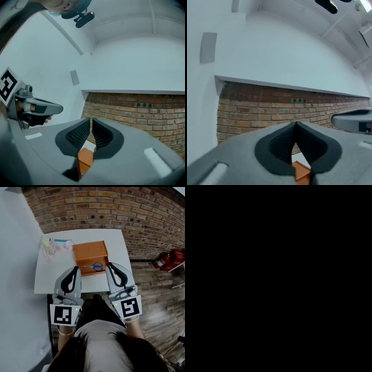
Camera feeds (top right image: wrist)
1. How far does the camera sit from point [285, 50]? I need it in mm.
772 mm.
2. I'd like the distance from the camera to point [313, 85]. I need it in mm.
743 mm.
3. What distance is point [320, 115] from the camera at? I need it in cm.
81.5 cm.
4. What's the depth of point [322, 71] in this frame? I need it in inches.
35.4 in.
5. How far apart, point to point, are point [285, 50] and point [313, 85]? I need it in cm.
54.1 cm.
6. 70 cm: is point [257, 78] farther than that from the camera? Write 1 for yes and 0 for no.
0
